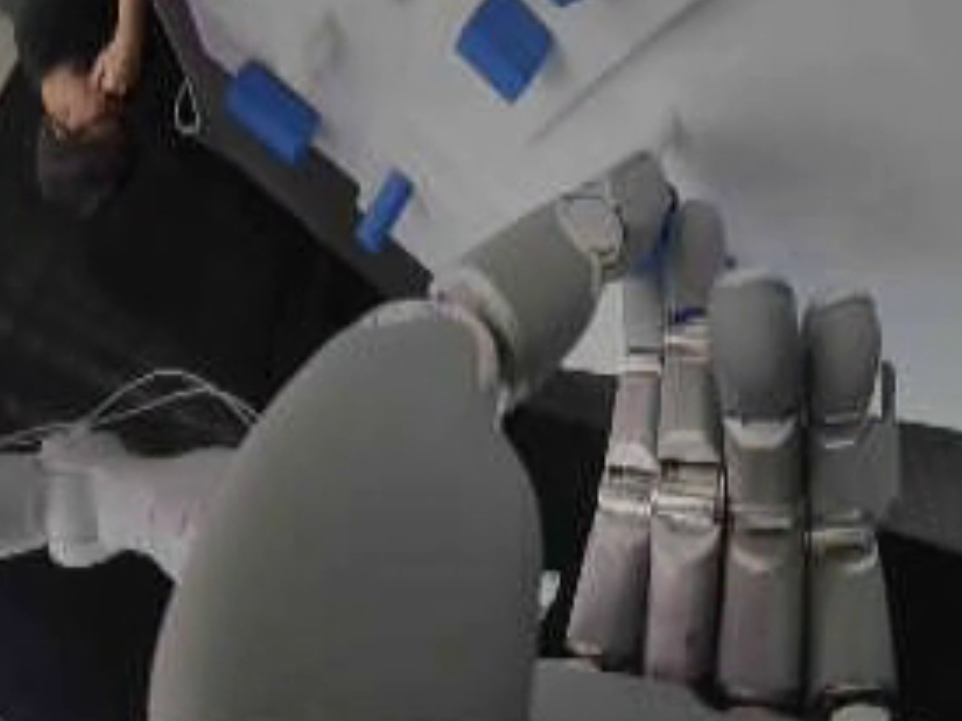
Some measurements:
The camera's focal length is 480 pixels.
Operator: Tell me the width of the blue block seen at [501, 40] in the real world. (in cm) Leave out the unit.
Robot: 2.0
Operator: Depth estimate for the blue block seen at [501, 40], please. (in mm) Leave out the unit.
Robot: 111
